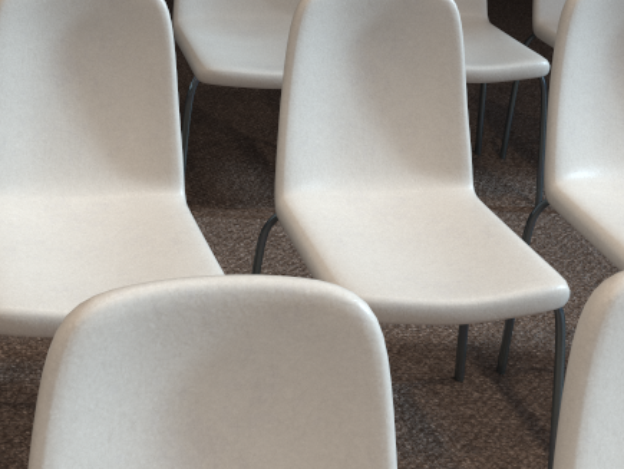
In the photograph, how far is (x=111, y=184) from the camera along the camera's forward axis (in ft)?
8.44

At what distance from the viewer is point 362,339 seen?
56.1 inches

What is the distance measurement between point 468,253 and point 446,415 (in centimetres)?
49

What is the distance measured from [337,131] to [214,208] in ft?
3.50

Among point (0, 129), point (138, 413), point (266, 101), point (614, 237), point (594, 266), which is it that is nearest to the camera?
point (138, 413)

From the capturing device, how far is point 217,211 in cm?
368

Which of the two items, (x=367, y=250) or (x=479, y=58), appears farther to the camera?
(x=479, y=58)

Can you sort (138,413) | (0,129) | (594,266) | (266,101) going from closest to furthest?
1. (138,413)
2. (0,129)
3. (594,266)
4. (266,101)

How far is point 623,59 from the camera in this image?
2887 millimetres

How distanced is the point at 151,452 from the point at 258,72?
6.76 feet

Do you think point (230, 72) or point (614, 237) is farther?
point (230, 72)

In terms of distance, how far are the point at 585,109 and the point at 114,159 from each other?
1051 millimetres

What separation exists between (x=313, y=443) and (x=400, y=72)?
4.49ft

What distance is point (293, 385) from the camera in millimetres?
1451

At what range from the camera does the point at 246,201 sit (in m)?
3.76

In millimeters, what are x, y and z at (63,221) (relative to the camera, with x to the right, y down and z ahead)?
(-481, -19, 2485)

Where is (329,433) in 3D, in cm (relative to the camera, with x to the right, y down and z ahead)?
(1, 21, 147)

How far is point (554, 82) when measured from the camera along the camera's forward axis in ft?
9.22

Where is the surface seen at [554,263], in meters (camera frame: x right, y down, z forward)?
(0.65, 0.06, 3.61)

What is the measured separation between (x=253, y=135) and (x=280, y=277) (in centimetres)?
286

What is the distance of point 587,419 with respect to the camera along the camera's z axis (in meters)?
1.54

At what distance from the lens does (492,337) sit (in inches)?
126

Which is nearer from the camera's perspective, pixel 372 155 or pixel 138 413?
pixel 138 413
